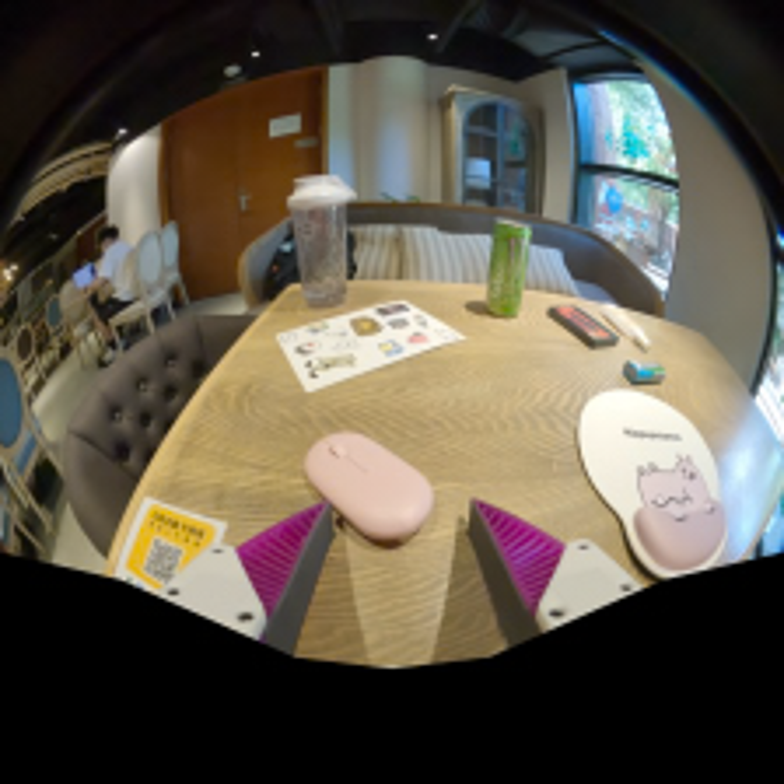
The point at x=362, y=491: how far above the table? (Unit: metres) 0.020 metres
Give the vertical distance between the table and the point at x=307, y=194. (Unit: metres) 0.192 metres
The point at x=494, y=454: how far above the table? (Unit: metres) 0.000 metres
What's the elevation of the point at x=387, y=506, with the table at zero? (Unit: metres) 0.021 metres
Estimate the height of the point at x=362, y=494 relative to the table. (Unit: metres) 0.021 metres
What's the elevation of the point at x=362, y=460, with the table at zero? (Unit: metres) 0.021 metres
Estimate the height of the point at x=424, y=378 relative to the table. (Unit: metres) 0.000 metres
